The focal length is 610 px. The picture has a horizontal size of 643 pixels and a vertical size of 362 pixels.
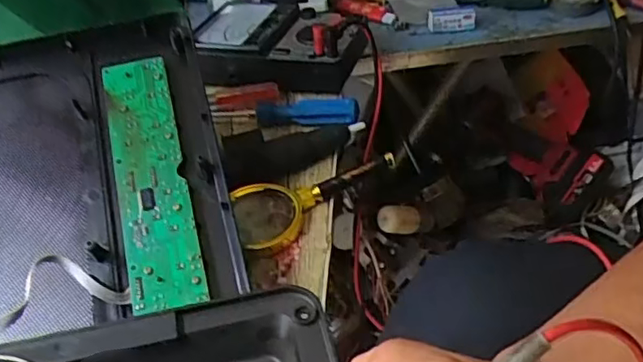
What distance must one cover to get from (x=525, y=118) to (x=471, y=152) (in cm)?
11.1

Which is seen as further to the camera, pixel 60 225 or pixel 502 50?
pixel 502 50

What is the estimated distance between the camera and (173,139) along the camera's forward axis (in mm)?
438

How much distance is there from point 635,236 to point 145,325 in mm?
830

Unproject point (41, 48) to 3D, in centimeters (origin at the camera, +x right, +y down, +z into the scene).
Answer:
(-22.0, -10.4, 47.7)

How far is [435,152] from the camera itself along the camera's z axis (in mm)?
970

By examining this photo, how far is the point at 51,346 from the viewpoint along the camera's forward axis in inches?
12.93

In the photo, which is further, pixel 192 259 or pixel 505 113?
pixel 505 113

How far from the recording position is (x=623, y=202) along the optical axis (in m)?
0.917

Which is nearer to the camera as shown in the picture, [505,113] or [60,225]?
[60,225]

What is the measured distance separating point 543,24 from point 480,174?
1.059ft

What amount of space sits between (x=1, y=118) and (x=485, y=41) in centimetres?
49.2

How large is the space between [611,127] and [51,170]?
0.861 metres

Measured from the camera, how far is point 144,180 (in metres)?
0.419

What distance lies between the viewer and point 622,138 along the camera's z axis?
998 millimetres

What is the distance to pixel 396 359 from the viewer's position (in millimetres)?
211

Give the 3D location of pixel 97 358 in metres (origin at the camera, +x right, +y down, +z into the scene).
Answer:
(-0.121, 0.096, 0.329)

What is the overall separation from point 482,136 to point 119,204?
0.713m

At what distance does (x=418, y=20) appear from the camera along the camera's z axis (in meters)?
0.710

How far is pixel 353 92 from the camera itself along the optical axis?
0.953m

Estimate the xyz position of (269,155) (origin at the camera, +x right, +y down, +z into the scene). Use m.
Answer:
(-0.044, -0.022, 0.511)

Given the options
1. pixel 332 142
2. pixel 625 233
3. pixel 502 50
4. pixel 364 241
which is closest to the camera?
pixel 332 142

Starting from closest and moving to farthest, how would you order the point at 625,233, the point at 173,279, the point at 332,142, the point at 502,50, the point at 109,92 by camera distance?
the point at 173,279 → the point at 109,92 → the point at 332,142 → the point at 502,50 → the point at 625,233
